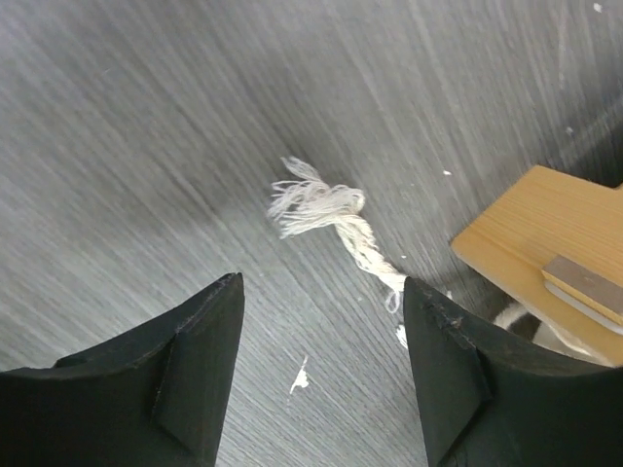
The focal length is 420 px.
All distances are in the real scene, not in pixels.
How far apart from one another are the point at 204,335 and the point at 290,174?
9.0cm

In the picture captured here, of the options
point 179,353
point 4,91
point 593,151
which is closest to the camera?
point 179,353

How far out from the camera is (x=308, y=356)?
21.4 centimetres

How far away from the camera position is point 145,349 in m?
0.084

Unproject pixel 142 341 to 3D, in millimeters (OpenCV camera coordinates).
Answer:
(-35, 23, 90)

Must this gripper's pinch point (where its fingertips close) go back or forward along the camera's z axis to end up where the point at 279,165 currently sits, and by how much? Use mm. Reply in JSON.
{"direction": "forward", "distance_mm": 24}

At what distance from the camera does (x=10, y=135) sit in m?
0.144

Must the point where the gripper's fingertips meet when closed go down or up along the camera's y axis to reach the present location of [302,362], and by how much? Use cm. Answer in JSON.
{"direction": "down", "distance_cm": 4.7}

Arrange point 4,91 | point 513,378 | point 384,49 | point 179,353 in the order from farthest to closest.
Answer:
point 384,49 > point 4,91 > point 179,353 > point 513,378

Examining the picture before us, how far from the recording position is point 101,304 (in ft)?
0.570

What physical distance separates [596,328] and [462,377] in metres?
0.089

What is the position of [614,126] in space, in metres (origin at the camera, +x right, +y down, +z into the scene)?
(0.162, -0.057, 0.216)

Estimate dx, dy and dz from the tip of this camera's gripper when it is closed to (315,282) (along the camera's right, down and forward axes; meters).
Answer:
(-0.001, 0.004, 0.050)

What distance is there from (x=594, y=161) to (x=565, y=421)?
0.717 ft

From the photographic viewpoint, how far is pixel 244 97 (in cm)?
16.0

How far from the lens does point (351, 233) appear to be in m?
0.194

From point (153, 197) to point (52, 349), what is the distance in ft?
0.253

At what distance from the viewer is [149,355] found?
79mm

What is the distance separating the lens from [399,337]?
22.7 cm

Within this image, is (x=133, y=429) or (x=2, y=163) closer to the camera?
(x=133, y=429)

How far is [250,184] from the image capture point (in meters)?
0.173

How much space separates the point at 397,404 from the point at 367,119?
0.168 metres

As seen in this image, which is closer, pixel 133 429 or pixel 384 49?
pixel 133 429

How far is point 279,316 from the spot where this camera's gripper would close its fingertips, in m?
0.058

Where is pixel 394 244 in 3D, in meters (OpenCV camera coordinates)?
(0.041, 0.005, 0.204)

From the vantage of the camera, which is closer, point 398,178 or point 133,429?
point 133,429

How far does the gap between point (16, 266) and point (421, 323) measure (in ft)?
0.484
